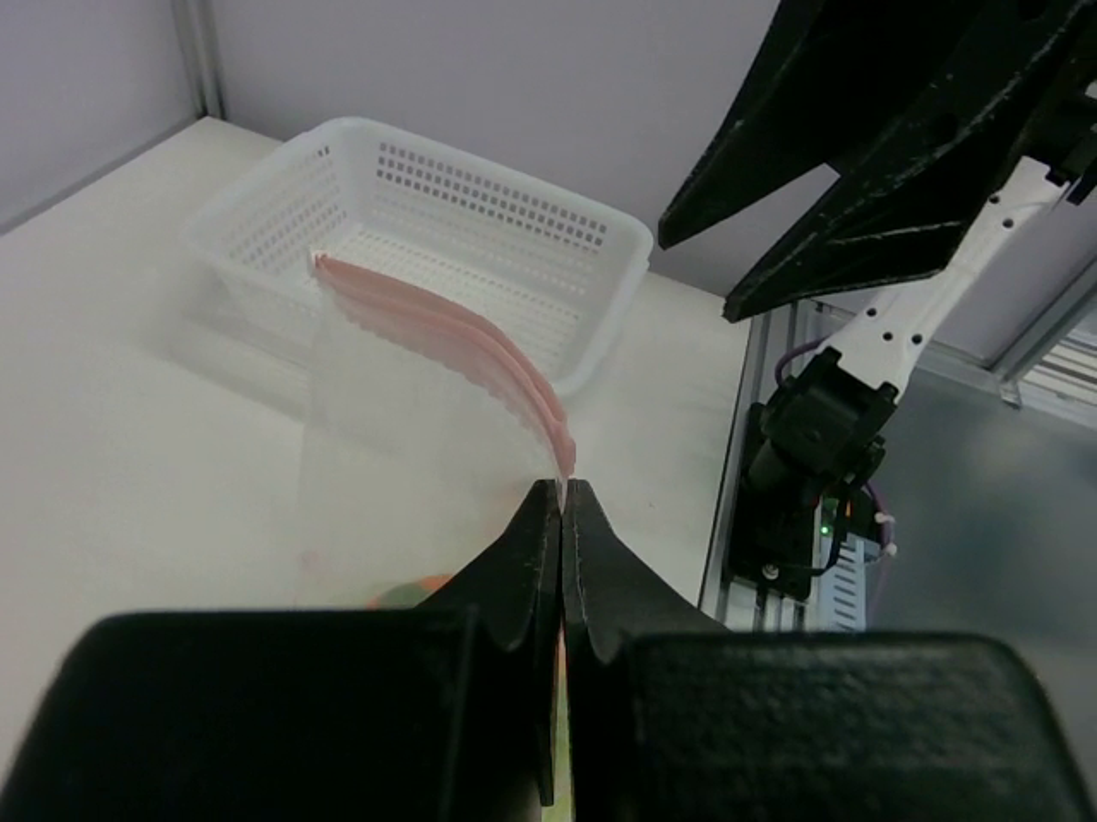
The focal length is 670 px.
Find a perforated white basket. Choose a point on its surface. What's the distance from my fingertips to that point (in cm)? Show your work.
Where the fingertips would meet: at (561, 498), depth ~ 14.9 cm
Perforated white basket: at (545, 261), depth ~ 70.0 cm
Forward = object depth - fingertip depth = 70.0 - 14.9 = 55.1 cm
Right of the fingertips ~ -1.3 cm
Down from the fingertips ~ -17.7 cm
Straight-line distance = sqrt(forward**2 + right**2 + down**2) = sqrt(55.1**2 + (-1.3)**2 + (-17.7)**2) = 57.9 cm
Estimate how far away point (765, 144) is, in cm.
23.3
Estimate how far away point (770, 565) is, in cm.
53.1
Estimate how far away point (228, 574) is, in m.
0.456
